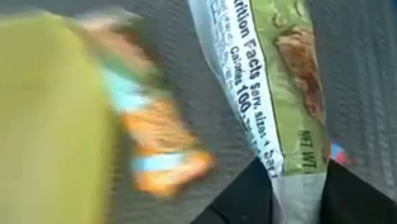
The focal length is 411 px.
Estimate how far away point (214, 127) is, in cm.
25.2
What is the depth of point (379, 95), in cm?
24.1
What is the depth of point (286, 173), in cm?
9.1
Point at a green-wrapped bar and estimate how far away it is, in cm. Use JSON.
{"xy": [264, 55], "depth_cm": 10.1}
